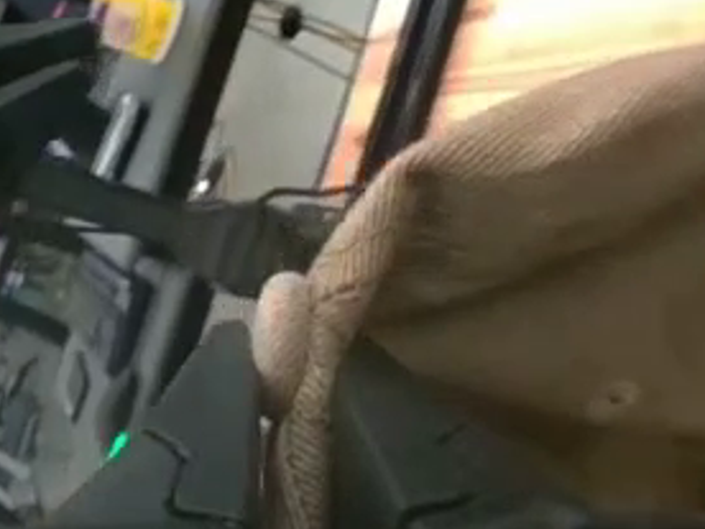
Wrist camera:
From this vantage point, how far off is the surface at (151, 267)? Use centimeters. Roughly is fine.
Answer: approx. 120 cm
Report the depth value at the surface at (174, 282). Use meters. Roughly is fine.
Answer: approx. 1.13 m
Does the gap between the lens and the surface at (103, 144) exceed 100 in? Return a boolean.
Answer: false
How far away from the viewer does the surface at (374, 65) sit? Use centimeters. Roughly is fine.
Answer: approx. 92 cm
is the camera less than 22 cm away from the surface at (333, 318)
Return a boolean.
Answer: true
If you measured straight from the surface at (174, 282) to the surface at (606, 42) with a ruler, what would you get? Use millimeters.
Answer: approx. 686 mm
